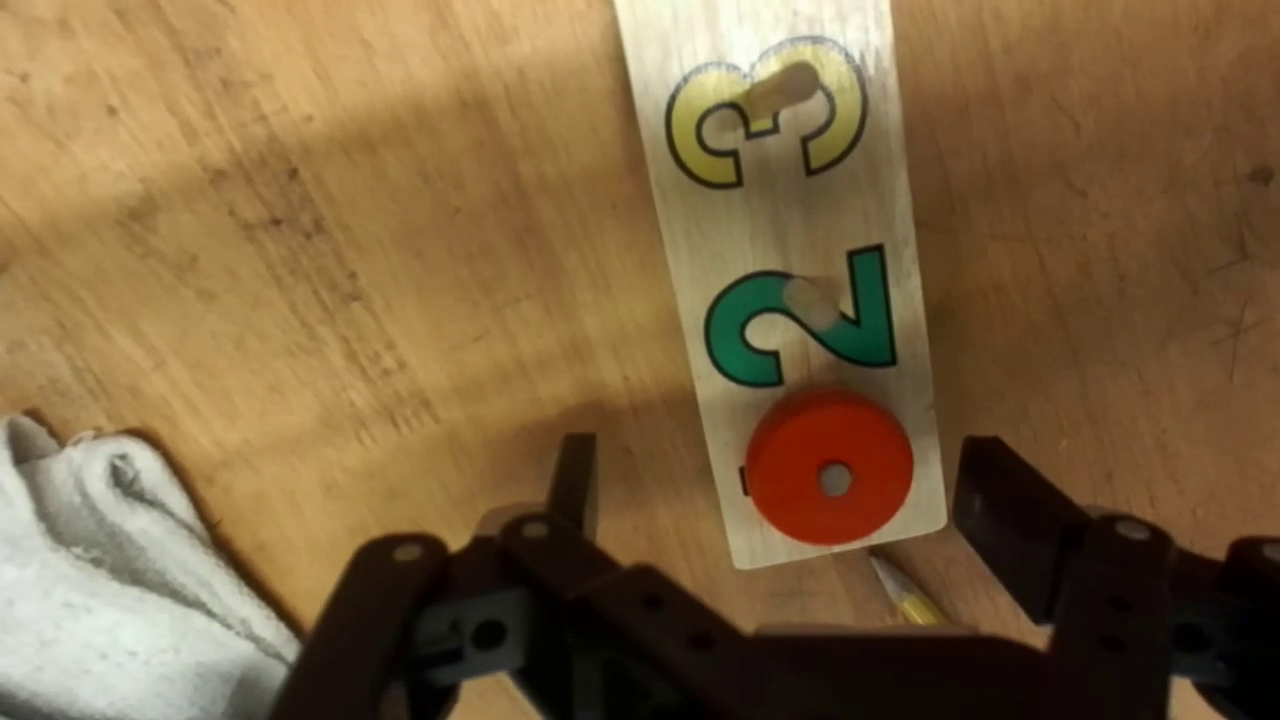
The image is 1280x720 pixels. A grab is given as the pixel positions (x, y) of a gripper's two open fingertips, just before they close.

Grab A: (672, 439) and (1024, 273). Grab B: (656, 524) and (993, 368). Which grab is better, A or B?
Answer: B

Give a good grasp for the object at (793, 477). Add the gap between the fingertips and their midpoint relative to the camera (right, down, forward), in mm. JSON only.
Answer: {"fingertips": [[711, 517], [941, 395]], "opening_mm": 59, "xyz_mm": [42, 22, 169]}

